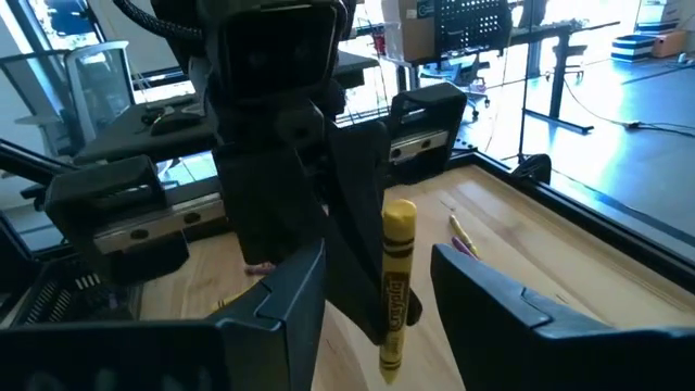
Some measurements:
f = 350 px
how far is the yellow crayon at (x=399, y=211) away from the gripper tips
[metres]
0.023 m
